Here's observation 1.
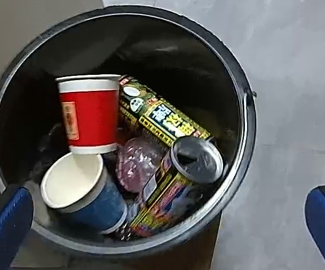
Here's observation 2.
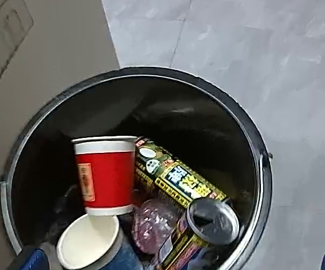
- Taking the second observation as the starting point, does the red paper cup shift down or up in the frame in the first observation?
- Up
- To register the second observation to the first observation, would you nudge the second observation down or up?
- Up
